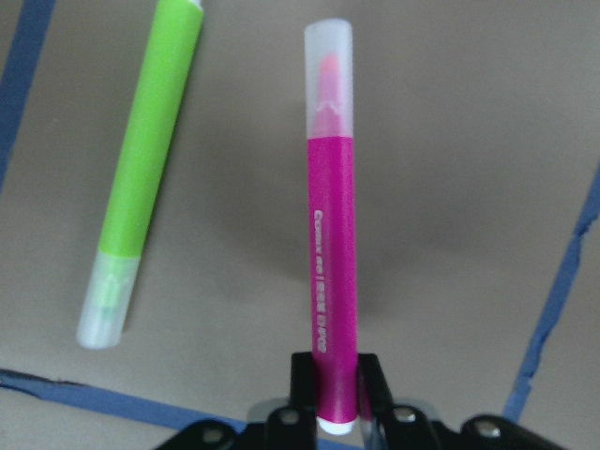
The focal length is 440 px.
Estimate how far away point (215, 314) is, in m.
0.178
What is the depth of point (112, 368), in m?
0.174
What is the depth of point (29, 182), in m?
0.162
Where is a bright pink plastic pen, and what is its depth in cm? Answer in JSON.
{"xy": [328, 37], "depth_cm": 13.5}
